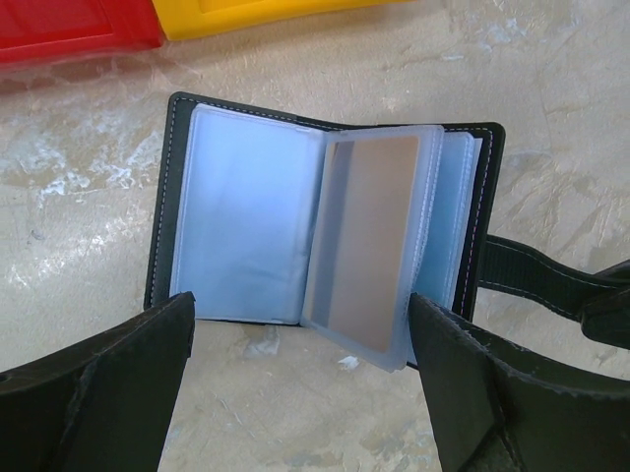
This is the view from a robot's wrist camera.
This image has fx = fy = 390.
| fingertip-to-card holder seen at <296, 220> distance | 5 cm |
